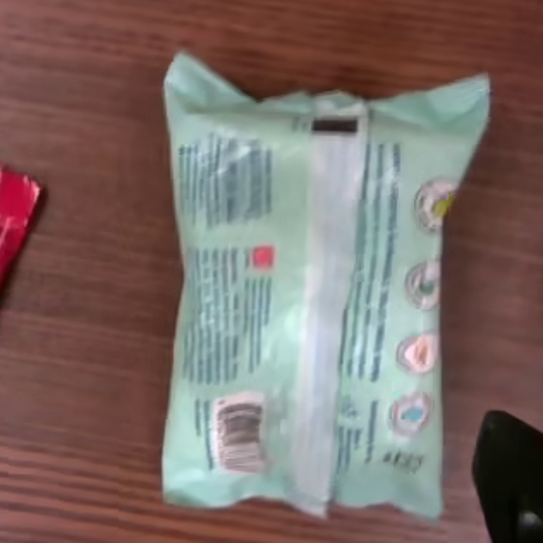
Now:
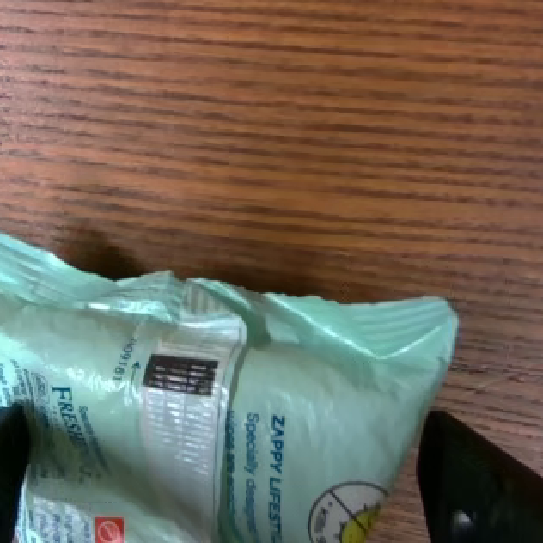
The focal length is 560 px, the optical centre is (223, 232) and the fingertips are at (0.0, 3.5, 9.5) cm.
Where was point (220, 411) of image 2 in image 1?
[363, 143]
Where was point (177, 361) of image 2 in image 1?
[331, 121]
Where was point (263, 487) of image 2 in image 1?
[387, 186]
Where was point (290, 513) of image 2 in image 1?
[404, 199]
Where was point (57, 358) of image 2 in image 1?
[246, 126]
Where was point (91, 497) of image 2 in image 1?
[251, 234]
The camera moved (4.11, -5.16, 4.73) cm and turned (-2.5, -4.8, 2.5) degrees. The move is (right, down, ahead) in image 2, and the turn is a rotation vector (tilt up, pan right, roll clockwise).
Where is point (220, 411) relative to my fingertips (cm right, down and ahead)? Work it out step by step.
Same point in image 1: (363, 143)
Lens distortion: small
Corrected for the turn = (363, 143) rotated by (2.5, 4.8, -2.5) degrees = (411, 108)
Parallax in y = 108 - 411 = -303 px
Pixels from centre = 108 - 232 = -124 px
Depth = (focal length × move down - pixels from centre × move ahead) / parallax = (560 × (-5.16) - (-124) × 4.73) / (-303) = (-2889.6 - (-586.52)) / (-303) = -2303.08 / (-303) = 7.6 cm
Right of the camera = (x - centre x) × depth / focal length = (220 - 223) × 7.6 / 560 = 0.0 cm
Down from the camera = (y - centre y) × depth / focal length = (411 - 232) × 7.6 / 560 = 2.4 cm
From the fingertips = (right, down, depth) - fingertips = (0.0, 2.4, 7.6) - (0.0, 3.5, 9.5) = (0.0, -1.1, -1.9) cm
Between the fingers? maybe
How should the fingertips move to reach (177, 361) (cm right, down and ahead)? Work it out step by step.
Same point in image 1: (331, 121)
Lens distortion: small
Corrected for the turn = (331, 121) rotated by (2.5, 4.8, -2.5) degrees = (376, 87)
Parallax in y = 87 - 361 = -274 px
Pixels from centre = 87 - 232 = -145 px
Depth = (focal length × move down - pixels from centre × move ahead) / parallax = (560 × (-5.16) - (-145) × 4.73) / (-274) = (-2889.6 - (-685.85)) / (-274) = -2203.75 / (-274) = 8.0 cm
Right of the camera = (x - centre x) × depth / focal length = (177 - 223) × 8.0 / 560 = -0.7 cm
Down from the camera = (y - centre y) × depth / focal length = (361 - 232) × 8.0 / 560 = 1.8 cm
From the fingertips = (right, down, depth) - fingertips = (-0.7, 1.8, 8.0) - (0.0, 3.5, 9.5) = (-0.7, -1.7, -1.5) cm
Between the fingers? no
